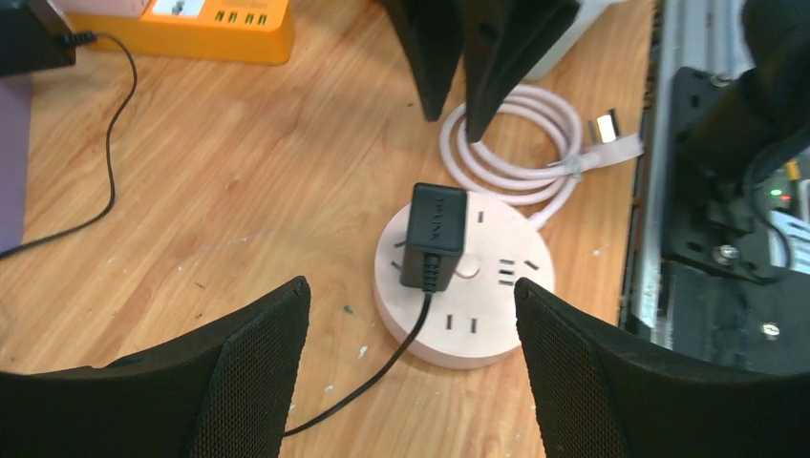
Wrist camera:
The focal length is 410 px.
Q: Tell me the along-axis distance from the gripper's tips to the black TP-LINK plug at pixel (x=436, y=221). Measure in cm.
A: Roughly 3.9 cm
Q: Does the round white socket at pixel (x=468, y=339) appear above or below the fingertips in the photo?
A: Below
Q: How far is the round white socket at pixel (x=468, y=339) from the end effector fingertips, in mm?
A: Roughly 74 mm
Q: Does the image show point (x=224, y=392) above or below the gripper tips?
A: Below
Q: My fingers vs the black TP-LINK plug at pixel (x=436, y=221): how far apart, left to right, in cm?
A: Right: 1.1 cm
